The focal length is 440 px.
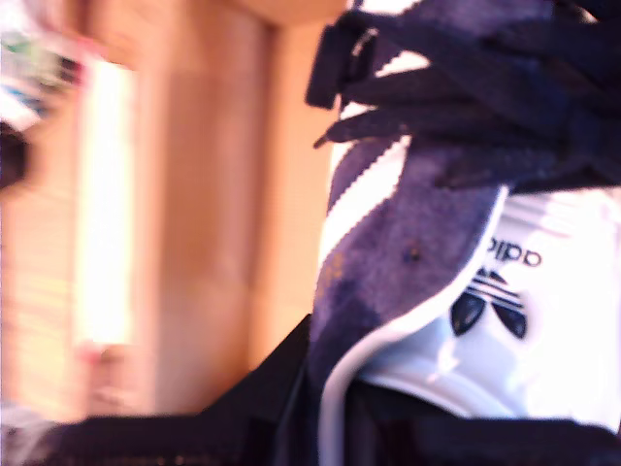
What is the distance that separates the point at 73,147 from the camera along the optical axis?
1.823ft

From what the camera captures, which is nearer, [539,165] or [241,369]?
[539,165]

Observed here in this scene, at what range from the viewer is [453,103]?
0.315 feet

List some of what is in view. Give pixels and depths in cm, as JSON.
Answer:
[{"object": "shoe", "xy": [437, 223], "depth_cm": 8.9}]

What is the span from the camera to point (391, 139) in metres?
0.10

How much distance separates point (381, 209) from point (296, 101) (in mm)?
318

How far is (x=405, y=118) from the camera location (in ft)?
0.33

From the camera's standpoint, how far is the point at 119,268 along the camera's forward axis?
0.50 m

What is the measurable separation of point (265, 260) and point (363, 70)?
300 millimetres

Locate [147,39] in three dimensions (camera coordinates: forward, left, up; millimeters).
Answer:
(326, 124, 143)

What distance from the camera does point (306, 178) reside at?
1.254 feet

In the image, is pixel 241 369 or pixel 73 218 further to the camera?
pixel 73 218

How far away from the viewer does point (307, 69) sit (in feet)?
1.27

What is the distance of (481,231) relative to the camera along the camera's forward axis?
86mm

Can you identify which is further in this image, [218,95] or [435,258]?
[218,95]

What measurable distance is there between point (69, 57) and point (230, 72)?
28.2 centimetres

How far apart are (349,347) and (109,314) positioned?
0.47 metres

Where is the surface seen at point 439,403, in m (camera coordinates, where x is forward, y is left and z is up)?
(0.081, -0.022, -0.031)
